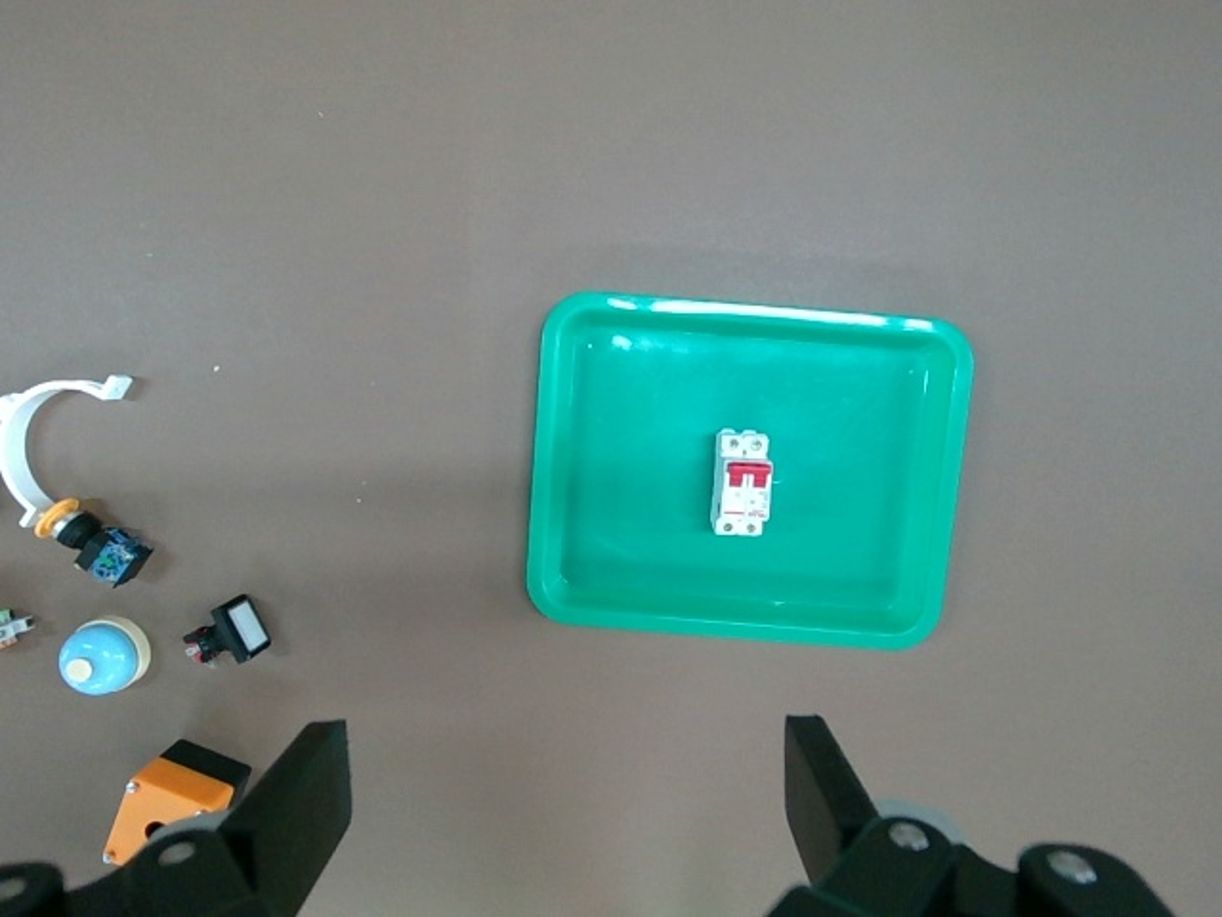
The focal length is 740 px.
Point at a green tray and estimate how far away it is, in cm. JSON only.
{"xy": [860, 396], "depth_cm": 58.9}
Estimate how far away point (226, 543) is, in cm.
62.3
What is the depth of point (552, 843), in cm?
64.8
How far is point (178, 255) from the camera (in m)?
0.59
